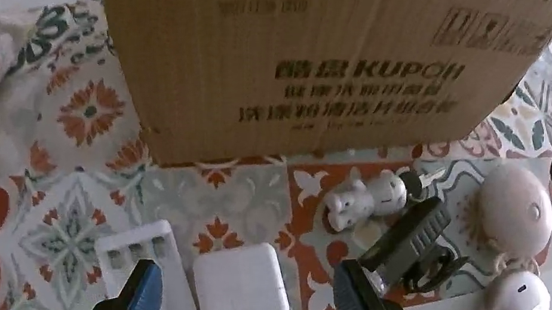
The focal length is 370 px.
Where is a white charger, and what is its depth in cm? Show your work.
Location: (239, 287)
Endpoints: (198, 298), (282, 280)
Size in pixels = sqrt((282 - 198)**2 + (298 - 280)**2) = 86 px
Real size ~ 4.3 cm
Distance from the camera = focal length * real size / size in pixels = 370 * 4.3 / 86 = 18.5 cm
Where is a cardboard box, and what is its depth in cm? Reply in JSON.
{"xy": [293, 1], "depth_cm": 12.1}
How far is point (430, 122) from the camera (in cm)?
21.6
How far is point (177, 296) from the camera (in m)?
0.191
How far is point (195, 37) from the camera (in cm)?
13.3
